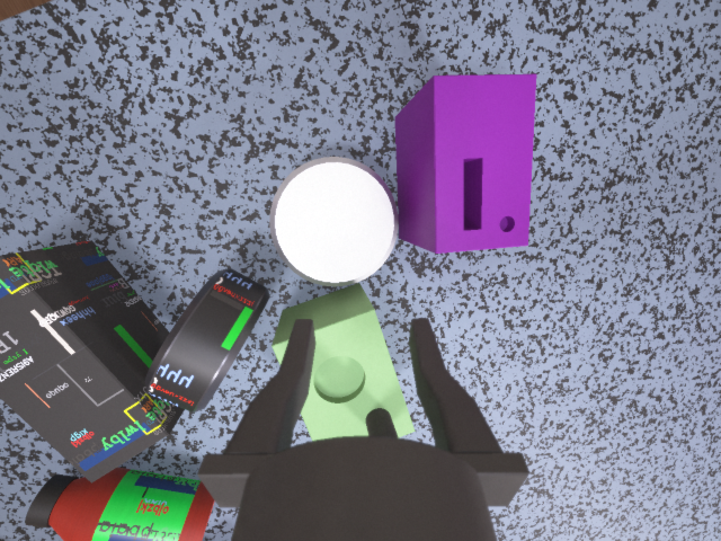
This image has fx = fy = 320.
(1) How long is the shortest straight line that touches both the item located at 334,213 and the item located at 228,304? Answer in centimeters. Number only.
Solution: 2.0
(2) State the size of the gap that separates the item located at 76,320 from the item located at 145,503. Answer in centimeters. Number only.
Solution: 3.9
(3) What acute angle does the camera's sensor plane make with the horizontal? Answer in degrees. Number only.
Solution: 14
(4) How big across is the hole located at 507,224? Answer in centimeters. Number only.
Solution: 0.9
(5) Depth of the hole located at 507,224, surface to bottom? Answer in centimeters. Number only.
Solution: 0.7
